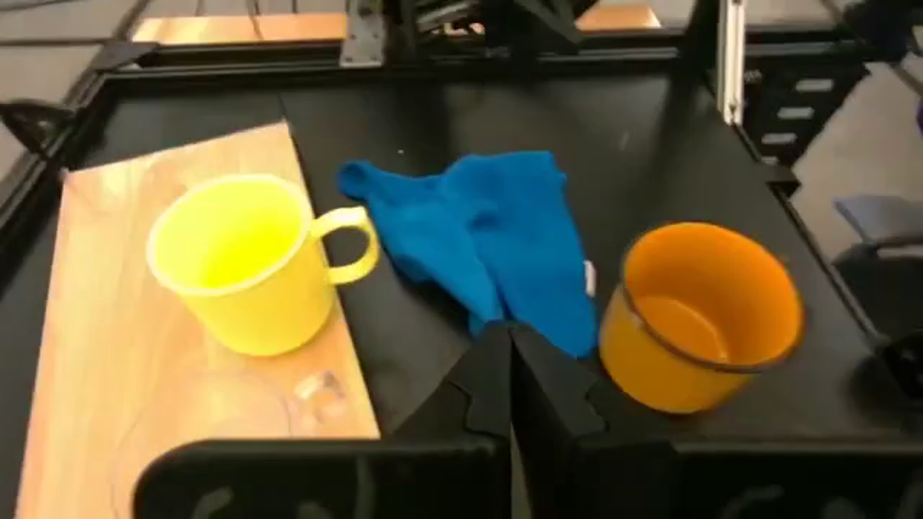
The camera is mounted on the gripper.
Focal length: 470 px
[request] Determine whether the yellow mug at [235, 253] is wider than 5 cm. Format: JSON
[reply] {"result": true}
[request] distance from camera to the yellow mug at [235, 253]? Report lengths in centimeters. Format: JSON
[reply] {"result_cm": 29.5}
